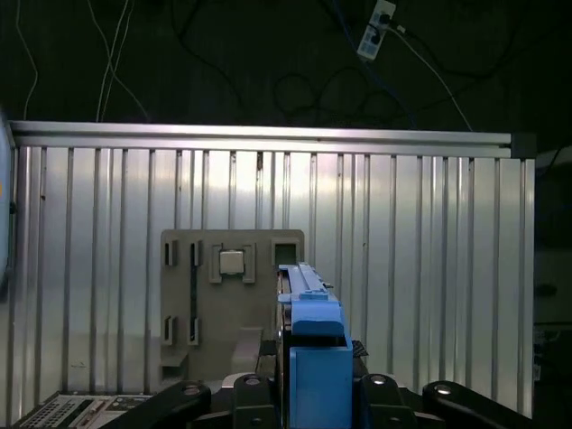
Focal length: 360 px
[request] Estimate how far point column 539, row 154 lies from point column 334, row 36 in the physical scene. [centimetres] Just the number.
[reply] 87
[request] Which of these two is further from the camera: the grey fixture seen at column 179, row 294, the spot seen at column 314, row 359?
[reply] grey fixture
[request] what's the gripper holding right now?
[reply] it looks like it's holding a blue block-like part between its fingers.
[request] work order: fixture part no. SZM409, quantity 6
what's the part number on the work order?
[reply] the part number is SZM409.
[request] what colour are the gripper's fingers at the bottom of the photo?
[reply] mostly black
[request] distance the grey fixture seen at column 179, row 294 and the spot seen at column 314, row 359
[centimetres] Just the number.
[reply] 43
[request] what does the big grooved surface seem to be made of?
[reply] it seems to be made of metal, probably aluminium.
